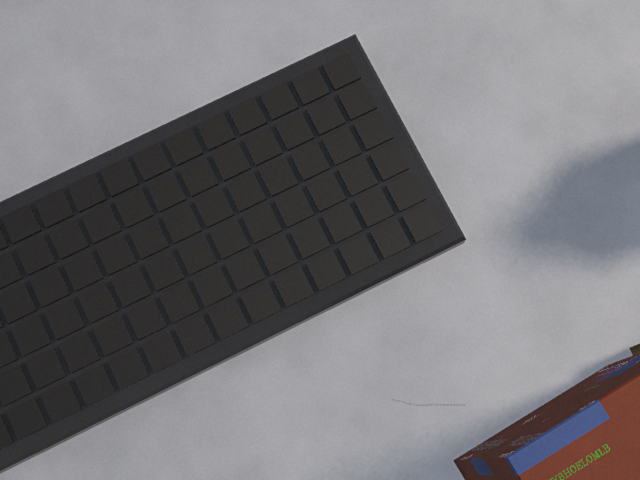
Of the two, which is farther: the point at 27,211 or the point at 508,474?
the point at 27,211

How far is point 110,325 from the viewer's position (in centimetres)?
56.1

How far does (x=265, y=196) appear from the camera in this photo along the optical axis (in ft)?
1.898

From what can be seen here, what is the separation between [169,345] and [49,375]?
63mm

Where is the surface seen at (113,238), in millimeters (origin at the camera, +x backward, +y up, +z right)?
(-574, 1, -109)

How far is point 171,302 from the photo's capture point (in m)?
0.564

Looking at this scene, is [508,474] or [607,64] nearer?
[508,474]

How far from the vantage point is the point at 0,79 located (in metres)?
0.607

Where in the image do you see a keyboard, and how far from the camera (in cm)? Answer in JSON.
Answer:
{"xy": [205, 244], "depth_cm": 57.0}

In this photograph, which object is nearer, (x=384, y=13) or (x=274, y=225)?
(x=274, y=225)

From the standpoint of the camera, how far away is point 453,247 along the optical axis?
58.1 centimetres

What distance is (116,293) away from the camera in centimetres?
56.8

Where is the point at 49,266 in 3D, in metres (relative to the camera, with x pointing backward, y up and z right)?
(-0.571, -0.014, -0.143)

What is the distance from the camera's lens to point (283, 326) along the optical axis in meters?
0.565

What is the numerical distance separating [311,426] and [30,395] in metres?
0.146

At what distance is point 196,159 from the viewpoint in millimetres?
583

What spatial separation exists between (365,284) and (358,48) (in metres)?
0.132

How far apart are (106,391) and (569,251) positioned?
256 millimetres
